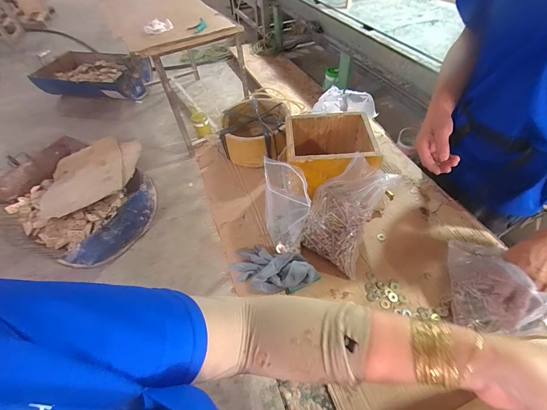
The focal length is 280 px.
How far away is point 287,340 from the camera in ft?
0.84

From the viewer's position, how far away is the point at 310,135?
0.76 meters

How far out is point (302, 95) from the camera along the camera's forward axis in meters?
2.59

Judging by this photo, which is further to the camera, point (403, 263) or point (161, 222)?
point (161, 222)

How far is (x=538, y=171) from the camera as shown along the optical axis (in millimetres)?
562

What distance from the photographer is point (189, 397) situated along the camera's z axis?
20.7 cm

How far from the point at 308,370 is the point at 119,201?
6.162ft

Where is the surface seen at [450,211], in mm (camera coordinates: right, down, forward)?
(464, 16, 705)

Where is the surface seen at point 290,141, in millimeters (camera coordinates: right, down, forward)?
(42, -150, 646)

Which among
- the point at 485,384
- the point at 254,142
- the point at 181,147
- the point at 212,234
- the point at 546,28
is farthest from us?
the point at 181,147

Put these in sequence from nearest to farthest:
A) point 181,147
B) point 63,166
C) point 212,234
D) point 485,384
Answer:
1. point 485,384
2. point 212,234
3. point 63,166
4. point 181,147

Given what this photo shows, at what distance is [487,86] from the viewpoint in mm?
571

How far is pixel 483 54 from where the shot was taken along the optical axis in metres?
0.58

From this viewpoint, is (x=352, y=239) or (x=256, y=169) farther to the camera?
(x=256, y=169)

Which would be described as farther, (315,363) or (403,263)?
(403,263)

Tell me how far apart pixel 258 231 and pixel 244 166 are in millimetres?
259

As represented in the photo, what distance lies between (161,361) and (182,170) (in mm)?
2064

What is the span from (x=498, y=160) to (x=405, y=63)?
62.09 inches

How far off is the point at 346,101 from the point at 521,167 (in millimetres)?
461

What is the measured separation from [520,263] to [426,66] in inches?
62.70

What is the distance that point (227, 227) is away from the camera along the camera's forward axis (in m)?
0.73

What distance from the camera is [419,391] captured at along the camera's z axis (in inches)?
18.42

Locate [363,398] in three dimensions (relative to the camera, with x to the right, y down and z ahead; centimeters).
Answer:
(15.3, 32.6, 46.2)
